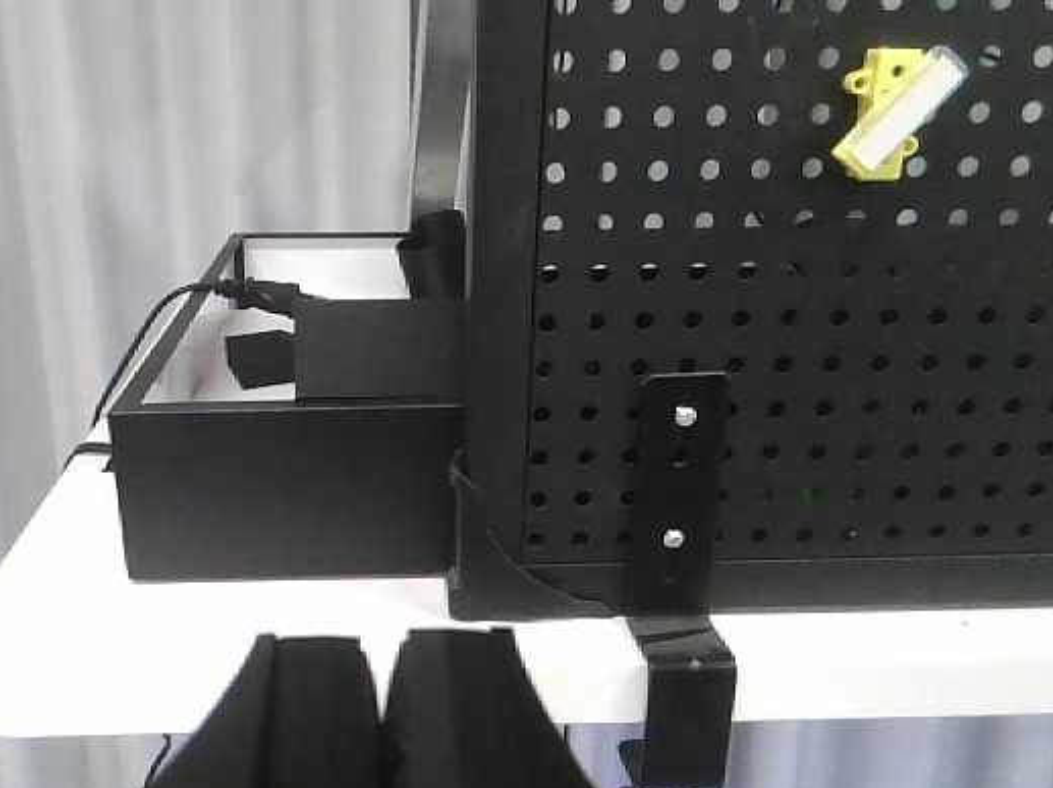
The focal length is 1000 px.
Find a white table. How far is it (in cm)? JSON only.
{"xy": [204, 634], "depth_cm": 36.6}
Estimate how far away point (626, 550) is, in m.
0.36
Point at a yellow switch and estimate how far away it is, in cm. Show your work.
Pixel: (895, 106)
Edge pixels: (846, 167), (924, 48)
Size in the image = √((924 − 846)² + (167 − 48)²) = 142 px
True size ≈ 4.2 cm
Distance from the camera = focal length × true size ÷ size in the image = 1000 × 4.2 ÷ 142 = 29.6 cm
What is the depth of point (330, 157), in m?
1.03
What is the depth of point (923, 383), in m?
0.34
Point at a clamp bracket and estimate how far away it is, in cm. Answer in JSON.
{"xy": [681, 512], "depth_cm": 34.9}
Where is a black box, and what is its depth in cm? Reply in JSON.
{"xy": [288, 459], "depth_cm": 37.7}
